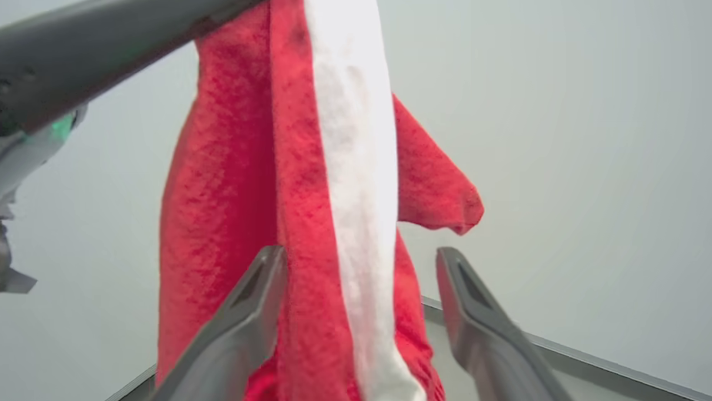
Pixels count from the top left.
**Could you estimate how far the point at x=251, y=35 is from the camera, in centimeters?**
Around 11.9 centimeters.

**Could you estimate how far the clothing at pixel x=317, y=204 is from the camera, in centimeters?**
Around 11.3 centimeters.

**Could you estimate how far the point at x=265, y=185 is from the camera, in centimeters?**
Around 13.2 centimeters.

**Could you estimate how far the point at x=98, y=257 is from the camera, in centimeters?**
Around 52.0 centimeters.

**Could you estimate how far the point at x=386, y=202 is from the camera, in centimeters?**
Around 11.8 centimeters.

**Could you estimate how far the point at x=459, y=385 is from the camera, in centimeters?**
Around 65.2 centimeters.

